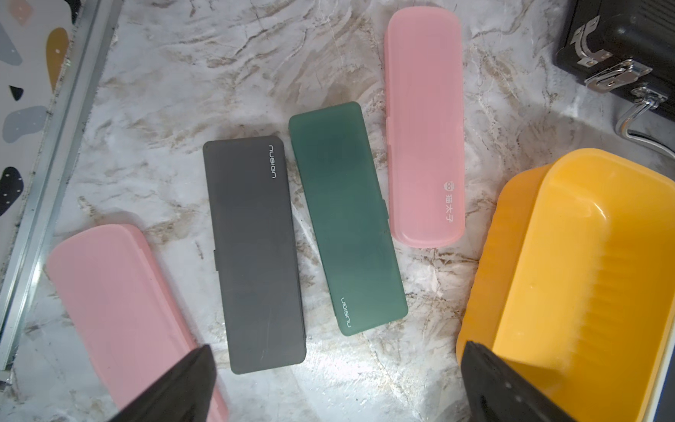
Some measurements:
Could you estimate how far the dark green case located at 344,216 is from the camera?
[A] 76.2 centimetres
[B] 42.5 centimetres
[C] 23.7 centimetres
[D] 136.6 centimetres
C
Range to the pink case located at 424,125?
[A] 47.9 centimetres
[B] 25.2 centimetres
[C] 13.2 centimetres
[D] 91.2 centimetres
B
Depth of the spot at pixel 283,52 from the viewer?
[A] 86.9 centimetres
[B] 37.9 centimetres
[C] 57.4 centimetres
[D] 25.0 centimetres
D
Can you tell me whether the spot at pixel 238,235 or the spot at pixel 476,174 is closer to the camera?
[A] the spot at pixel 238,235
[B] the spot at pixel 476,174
A
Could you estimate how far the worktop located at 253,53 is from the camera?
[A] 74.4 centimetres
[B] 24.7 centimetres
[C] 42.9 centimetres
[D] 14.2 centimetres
B
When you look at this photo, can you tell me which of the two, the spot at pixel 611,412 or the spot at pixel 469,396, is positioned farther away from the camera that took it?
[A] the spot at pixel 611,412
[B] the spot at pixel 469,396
A
